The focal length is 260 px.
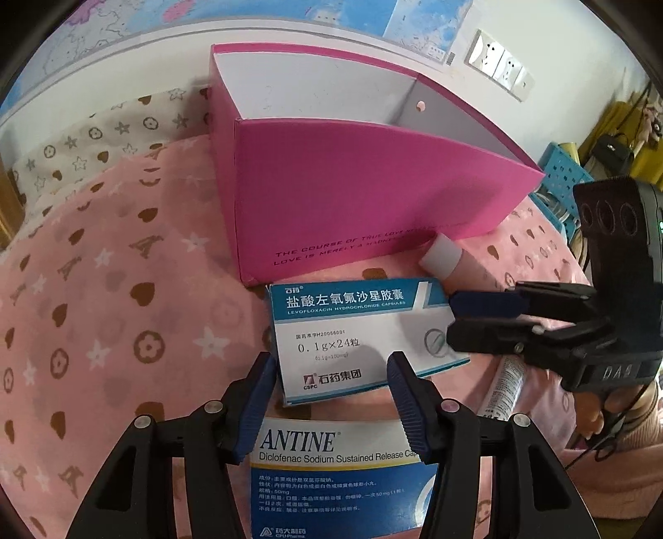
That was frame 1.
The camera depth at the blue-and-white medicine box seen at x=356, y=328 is 12.7 centimeters.
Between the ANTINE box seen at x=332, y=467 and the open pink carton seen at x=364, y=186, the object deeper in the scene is the open pink carton.
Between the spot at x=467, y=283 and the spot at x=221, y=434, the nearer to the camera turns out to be the spot at x=221, y=434.
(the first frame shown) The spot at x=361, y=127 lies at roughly 7.8 centimeters from the camera.
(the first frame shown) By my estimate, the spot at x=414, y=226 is 16.3 centimeters from the camera.
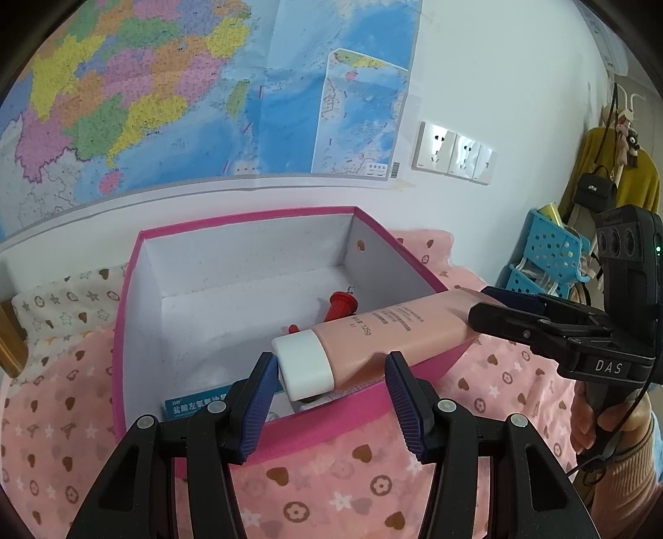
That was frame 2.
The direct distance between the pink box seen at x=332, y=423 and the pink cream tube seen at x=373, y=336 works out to 7.6 centimeters.
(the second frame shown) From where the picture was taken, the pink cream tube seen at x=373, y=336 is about 13.0 centimeters away.
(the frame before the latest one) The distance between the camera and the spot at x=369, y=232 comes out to 14.7 centimeters.
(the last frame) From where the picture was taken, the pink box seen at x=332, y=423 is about 15.9 centimeters away.
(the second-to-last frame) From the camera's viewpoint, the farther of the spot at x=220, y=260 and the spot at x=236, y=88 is the spot at x=236, y=88.
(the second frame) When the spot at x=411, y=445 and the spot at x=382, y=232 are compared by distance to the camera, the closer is the spot at x=411, y=445.
